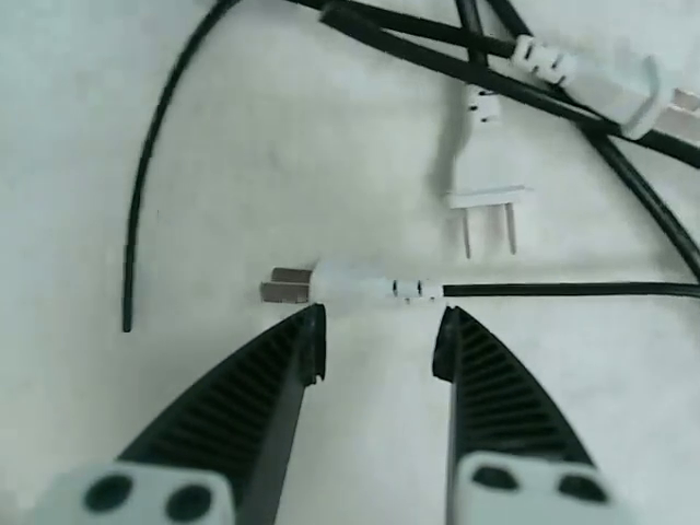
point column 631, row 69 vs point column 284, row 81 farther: point column 284, row 81
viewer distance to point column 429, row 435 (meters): 0.164
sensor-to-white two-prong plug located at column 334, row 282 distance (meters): 0.157
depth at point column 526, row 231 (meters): 0.149
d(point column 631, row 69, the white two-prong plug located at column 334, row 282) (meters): 0.101
